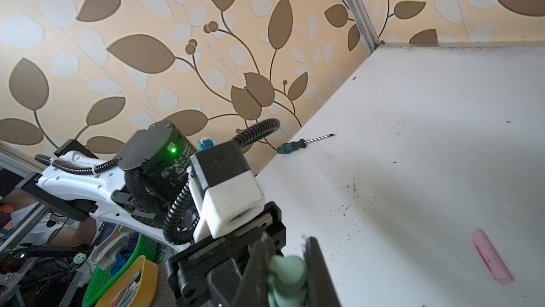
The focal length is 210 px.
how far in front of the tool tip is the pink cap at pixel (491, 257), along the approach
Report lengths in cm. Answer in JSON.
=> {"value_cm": 11.2}
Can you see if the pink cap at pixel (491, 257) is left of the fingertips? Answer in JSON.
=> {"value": false}
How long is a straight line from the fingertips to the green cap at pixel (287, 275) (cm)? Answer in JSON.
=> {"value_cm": 2.5}
